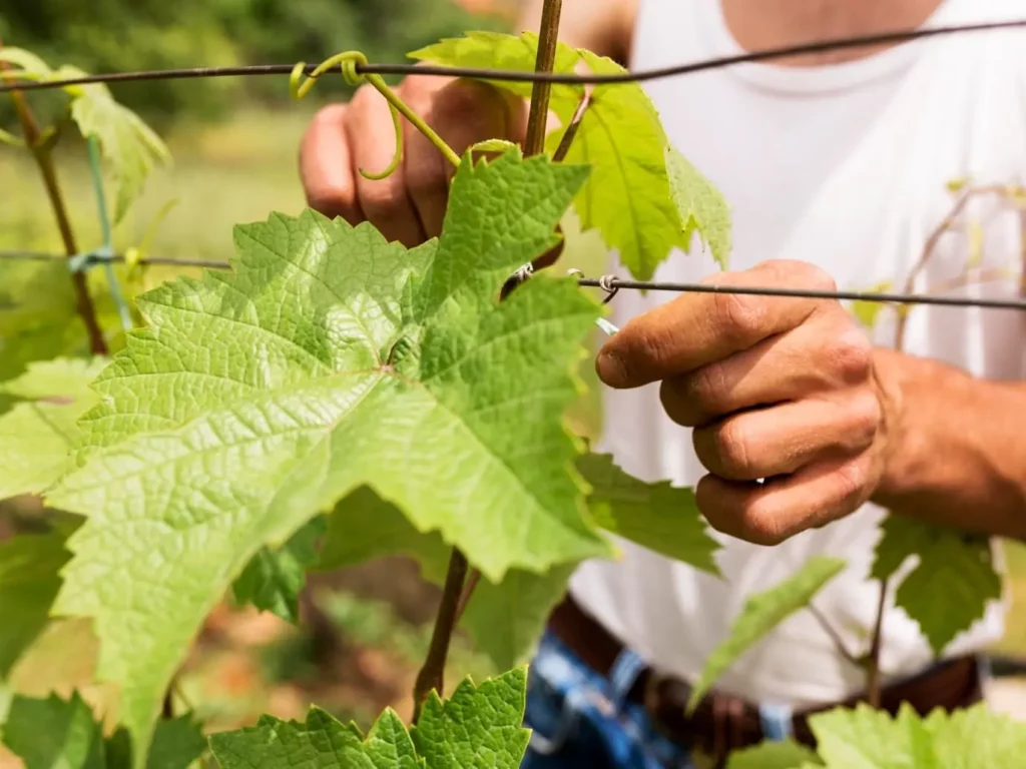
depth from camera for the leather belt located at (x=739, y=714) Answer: About 0.794 m from the camera.
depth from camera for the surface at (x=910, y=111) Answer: About 0.727 m from the camera.
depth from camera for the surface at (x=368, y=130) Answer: About 0.530 m from the camera.
